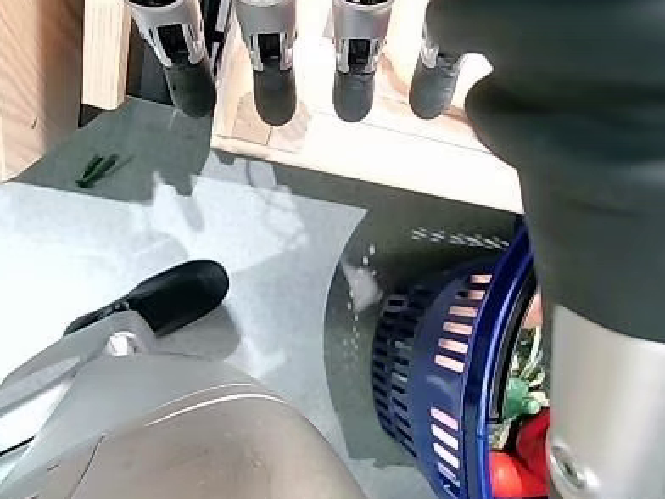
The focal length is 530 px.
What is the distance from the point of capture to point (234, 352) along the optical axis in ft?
2.218

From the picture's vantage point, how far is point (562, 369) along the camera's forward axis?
0.076m

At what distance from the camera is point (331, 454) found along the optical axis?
14.2cm

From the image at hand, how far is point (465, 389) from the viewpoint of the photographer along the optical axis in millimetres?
371

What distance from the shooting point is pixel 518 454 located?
0.541 meters

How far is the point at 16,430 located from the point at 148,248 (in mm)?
409

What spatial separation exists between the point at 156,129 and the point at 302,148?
0.472 meters

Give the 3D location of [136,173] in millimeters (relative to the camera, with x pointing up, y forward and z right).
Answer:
(93, 646, -243)

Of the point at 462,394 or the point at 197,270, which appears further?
the point at 197,270

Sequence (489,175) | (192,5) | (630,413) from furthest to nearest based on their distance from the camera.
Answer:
1. (489,175)
2. (192,5)
3. (630,413)

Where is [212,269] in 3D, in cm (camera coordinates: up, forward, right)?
(-2.4, 62.8, -14.3)

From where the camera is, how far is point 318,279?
27.76 inches

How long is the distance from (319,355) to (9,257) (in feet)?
1.298

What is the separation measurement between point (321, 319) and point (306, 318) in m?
0.021

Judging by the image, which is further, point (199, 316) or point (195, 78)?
point (199, 316)

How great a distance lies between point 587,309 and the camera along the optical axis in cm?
6.8

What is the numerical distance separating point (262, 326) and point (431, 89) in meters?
0.559

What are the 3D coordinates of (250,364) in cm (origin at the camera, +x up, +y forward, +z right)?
(-14.7, 68.1, -10.6)

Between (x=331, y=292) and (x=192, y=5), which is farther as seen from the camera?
(x=331, y=292)

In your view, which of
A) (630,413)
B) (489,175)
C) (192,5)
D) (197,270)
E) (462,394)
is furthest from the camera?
(197,270)

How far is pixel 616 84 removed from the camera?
0.049m

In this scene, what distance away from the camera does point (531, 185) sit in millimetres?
63

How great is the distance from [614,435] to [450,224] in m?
0.698
